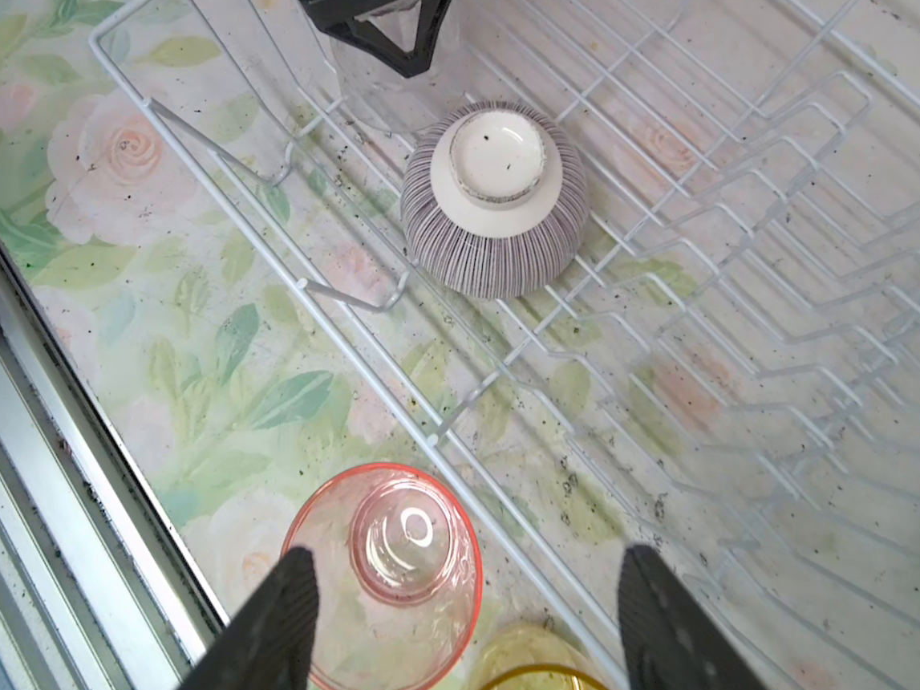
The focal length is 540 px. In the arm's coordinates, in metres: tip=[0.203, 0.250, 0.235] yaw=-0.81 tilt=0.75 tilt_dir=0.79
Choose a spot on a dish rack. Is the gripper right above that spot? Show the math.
Dish rack: pixel (844, 294)
Where the gripper would land: (471, 480)
Gap right in the image ≈ 0.235 m
Gap up in the image ≈ 0.102 m
Image right, in the arm's axes = (cos(yaw), sin(yaw)) = (cos(-0.81), sin(-0.81)) = (0.689, -0.724)
Image up, in the arm's axes = (-sin(yaw), cos(yaw)) = (0.724, 0.689)
Move = gap right × image right + gap up × image up = 0.235 × (0.689, -0.724) + 0.102 × (0.724, 0.689) = (0.236, -0.100) m
Goal = tip + move = (0.203, 0.250) + (0.236, -0.100) = (0.439, 0.150) m
Length of the move = √(0.236² + (-0.100)²) = 0.256 m
Lined up (within 0.02 m)? 0.256 ≥ 0.02, so no
